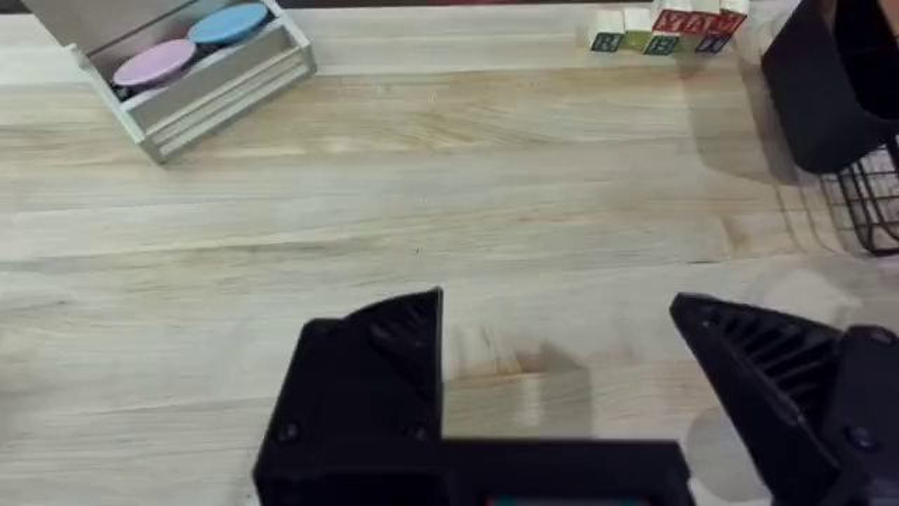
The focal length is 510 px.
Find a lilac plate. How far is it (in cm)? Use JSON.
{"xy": [158, 63], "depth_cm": 47.7}
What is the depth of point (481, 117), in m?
0.535
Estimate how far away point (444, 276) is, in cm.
47.9
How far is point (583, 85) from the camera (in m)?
0.555
